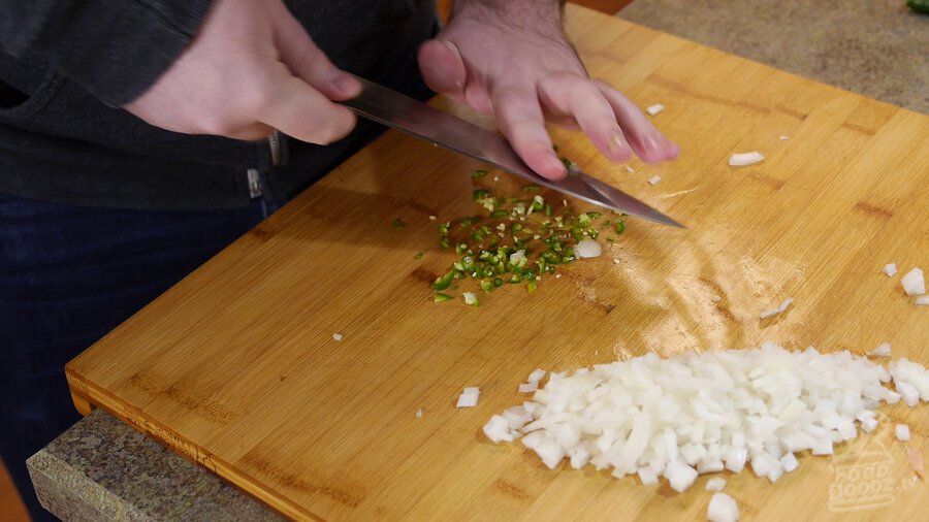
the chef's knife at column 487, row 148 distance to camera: 0.904 metres
